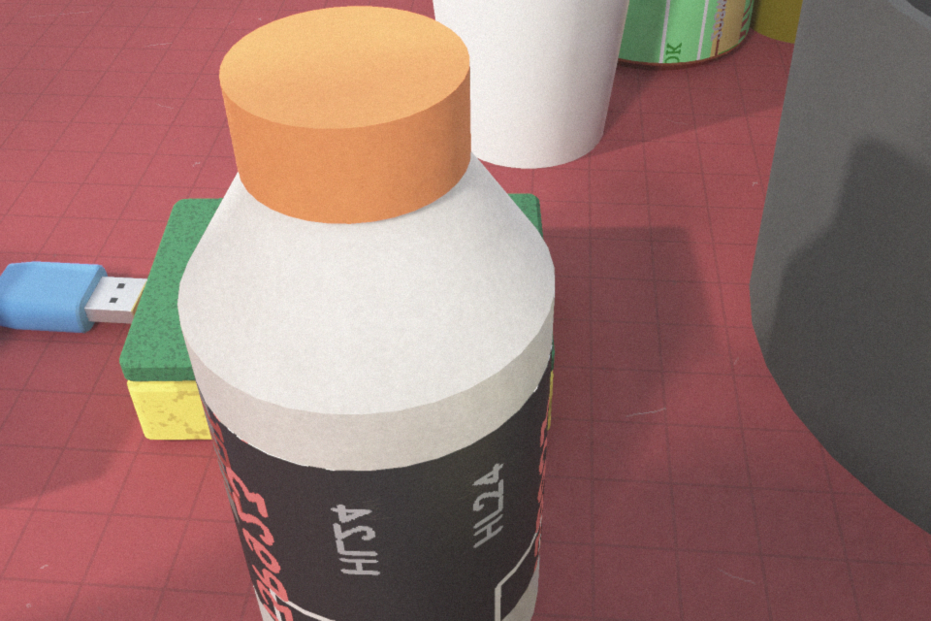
How far off is the plug at pixel (x=65, y=297) from whoever took this picture?
Answer: around 24.2 centimetres
Can you see whether the spot at (x=712, y=36) or the spot at (x=854, y=194) is farther from the camera?
Answer: the spot at (x=712, y=36)
Camera-to-bottle at pixel (x=371, y=330) range?
Answer: around 12.3 centimetres
what's the real distance the spot at (x=712, y=36) to the spot at (x=288, y=469)
Answer: around 24.7 centimetres
Estimate how far from the lens the spot at (x=101, y=604) is.
Answer: around 19.1 centimetres
